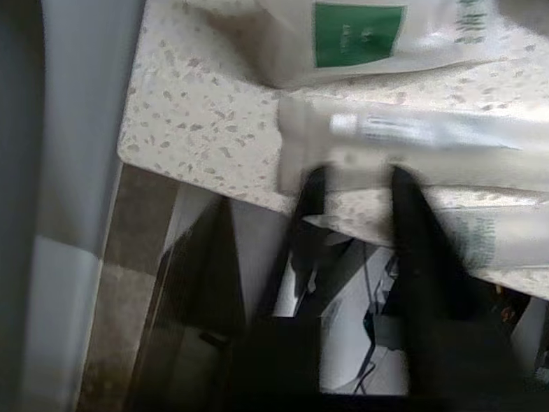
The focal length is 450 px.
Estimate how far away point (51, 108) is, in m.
0.430
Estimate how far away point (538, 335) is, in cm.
101.0
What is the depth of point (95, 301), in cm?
54.5
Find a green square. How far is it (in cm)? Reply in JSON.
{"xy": [357, 29], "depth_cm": 14.7}
